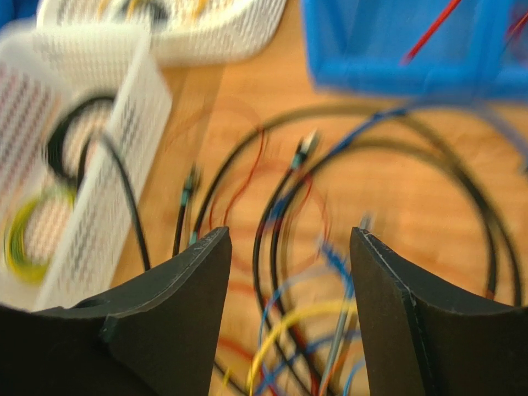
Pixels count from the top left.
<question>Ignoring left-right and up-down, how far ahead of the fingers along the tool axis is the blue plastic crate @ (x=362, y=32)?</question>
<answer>32.1 cm</answer>
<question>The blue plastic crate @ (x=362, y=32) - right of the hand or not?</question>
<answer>yes</answer>
